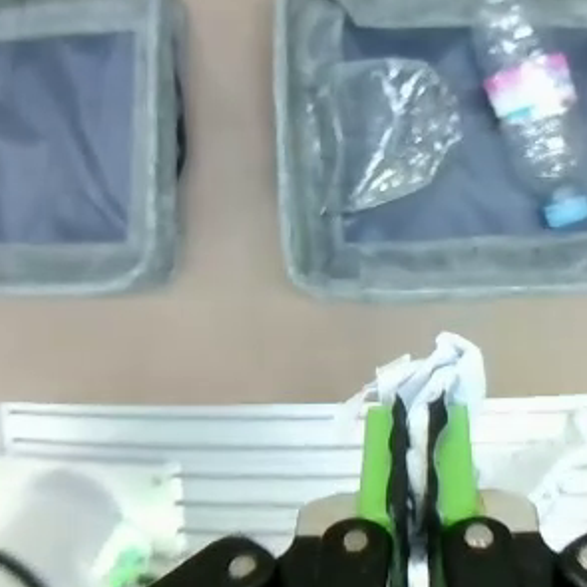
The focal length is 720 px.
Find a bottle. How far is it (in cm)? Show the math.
Position in the image: (530, 86)
Opposite edges: (499, 118), (576, 97)
Span in pixels = √((576 - 499)² + (118 - 97)²) = 80 px
True span ≈ 5.5 cm
Distance from the camera = focal length × true span / span in pixels = 720 × 5.5 / 80 = 49.5 cm
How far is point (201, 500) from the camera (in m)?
0.679
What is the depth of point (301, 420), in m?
0.678
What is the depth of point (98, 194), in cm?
51.4
